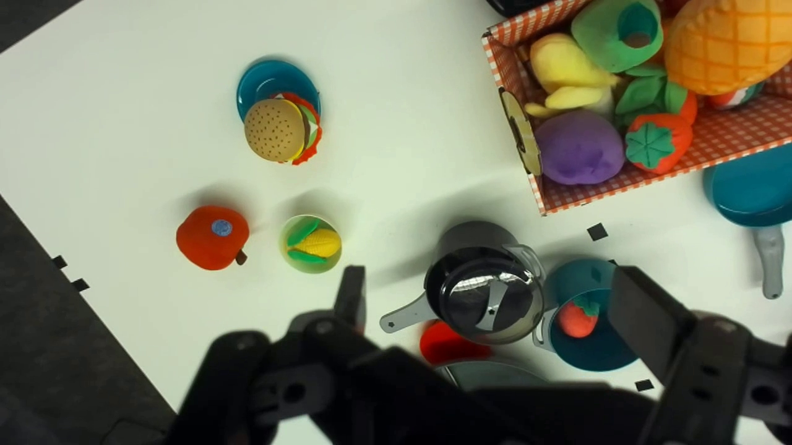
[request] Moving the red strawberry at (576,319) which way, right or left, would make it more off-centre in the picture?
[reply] right
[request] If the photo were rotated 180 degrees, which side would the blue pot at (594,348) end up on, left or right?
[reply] left
